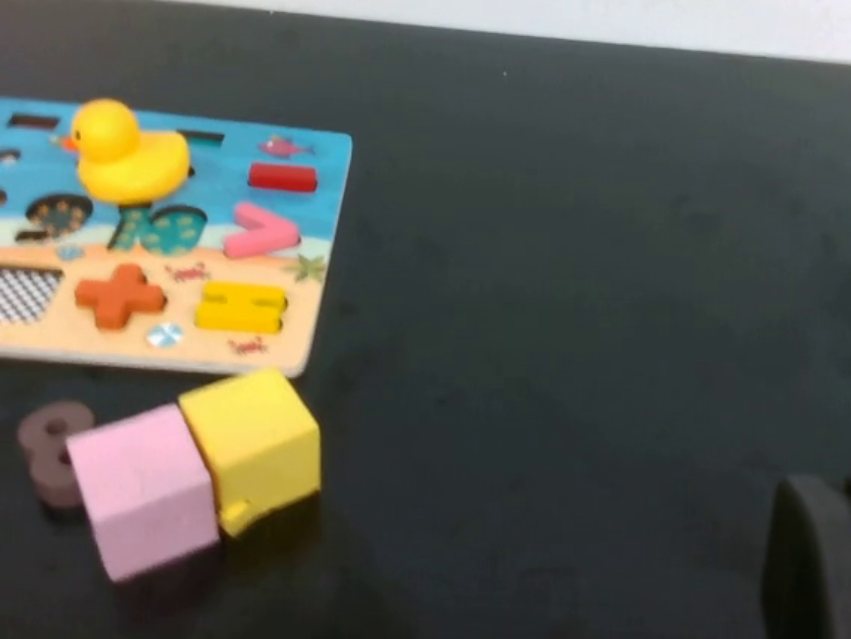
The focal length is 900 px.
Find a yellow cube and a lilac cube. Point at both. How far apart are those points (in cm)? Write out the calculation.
Yellow cube: pixel (256, 437), depth ~ 28.2 cm
Lilac cube: pixel (139, 490), depth ~ 26.4 cm
Difference across the image ~ 3.2 cm
Depth difference = 28.2 - 26.4 = 1.8 cm
Straight-line distance = sqrt(difference across the image**2 + depth difference**2) = sqrt(3.2**2 + 1.8**2) = 3.7 cm
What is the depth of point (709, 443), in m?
0.35
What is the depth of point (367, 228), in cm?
42.0
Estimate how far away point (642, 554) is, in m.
0.31
